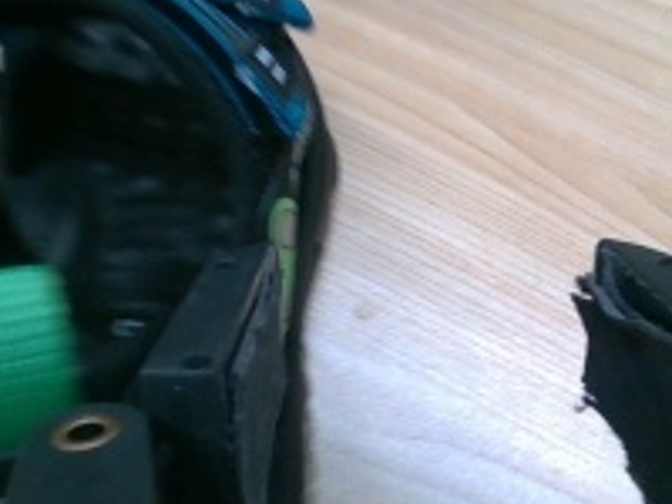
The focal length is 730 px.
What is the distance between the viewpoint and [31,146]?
0.549ft

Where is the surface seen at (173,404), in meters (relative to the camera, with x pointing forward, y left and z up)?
(0.069, 0.015, -0.014)

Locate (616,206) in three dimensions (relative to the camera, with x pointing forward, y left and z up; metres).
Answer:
(0.221, -0.087, 0.014)

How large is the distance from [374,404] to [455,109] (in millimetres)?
107

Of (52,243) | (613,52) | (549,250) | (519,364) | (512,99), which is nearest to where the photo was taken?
(52,243)

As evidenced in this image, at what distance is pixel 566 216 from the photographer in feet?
0.710

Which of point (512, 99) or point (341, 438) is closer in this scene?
point (341, 438)

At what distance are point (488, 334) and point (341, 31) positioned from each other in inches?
4.74

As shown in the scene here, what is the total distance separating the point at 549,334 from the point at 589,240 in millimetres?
37

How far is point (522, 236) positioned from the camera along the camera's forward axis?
0.211 metres

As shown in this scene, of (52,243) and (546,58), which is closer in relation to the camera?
(52,243)

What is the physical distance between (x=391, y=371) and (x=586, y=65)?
14.5cm

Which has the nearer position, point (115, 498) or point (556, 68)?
point (115, 498)

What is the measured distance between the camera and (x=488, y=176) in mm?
222

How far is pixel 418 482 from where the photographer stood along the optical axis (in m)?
0.167

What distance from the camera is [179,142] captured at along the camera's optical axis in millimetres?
168

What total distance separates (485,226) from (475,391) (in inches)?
2.05

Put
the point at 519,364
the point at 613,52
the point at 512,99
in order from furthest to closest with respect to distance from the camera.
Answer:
the point at 613,52
the point at 512,99
the point at 519,364

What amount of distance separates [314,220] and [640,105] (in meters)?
0.129

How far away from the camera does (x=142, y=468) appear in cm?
6.2

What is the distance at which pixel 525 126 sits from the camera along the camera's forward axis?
9.29 inches

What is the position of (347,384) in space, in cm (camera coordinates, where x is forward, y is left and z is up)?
(17.9, -0.3, -3.2)

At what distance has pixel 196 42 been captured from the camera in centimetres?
14.5
